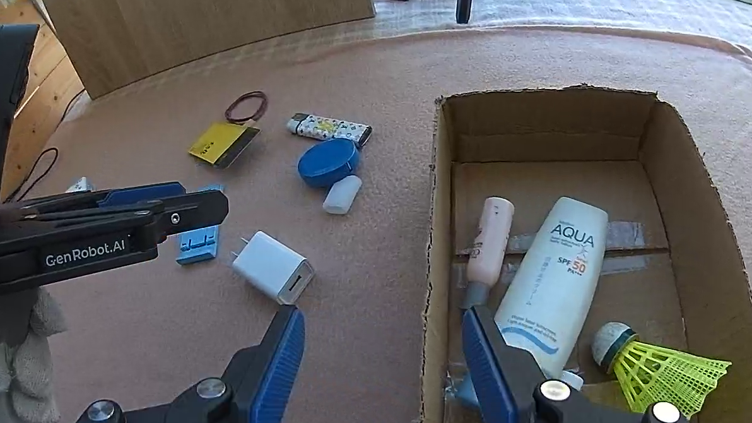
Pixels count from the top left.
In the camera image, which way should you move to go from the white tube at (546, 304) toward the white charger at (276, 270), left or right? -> Left.
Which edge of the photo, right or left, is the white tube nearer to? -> Right.
